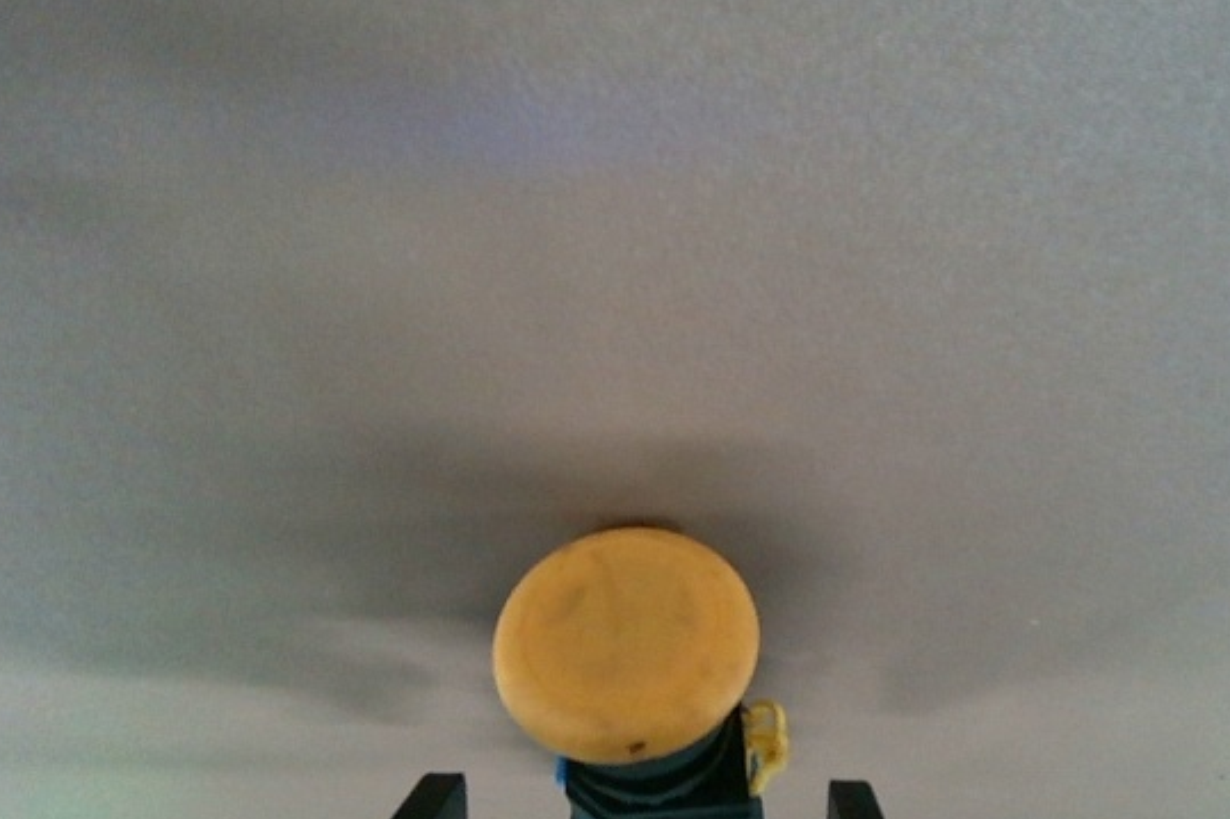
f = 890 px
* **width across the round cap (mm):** 37
